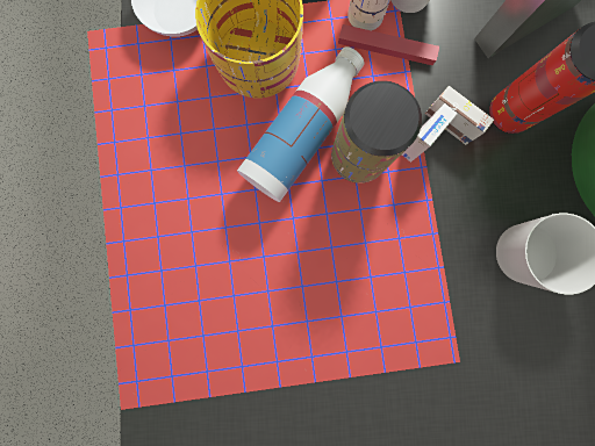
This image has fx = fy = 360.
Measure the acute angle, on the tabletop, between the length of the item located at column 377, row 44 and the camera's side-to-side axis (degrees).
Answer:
14°.
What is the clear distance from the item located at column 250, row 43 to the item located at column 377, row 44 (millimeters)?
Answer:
48 millimeters.
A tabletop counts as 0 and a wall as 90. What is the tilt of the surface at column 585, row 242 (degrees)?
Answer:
85°.
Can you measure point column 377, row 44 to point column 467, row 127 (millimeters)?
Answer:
143 millimeters.
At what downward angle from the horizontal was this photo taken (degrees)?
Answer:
85°.
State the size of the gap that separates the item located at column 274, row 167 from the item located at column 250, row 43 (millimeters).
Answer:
18 millimeters.
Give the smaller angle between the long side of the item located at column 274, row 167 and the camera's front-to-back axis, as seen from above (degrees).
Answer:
35°.
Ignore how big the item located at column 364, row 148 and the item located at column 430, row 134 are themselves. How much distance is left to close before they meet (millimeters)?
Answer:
15 millimeters.
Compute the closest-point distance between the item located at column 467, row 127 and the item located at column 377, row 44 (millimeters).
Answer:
45 millimeters.
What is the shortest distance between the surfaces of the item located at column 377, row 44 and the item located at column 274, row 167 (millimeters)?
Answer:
27 millimeters.
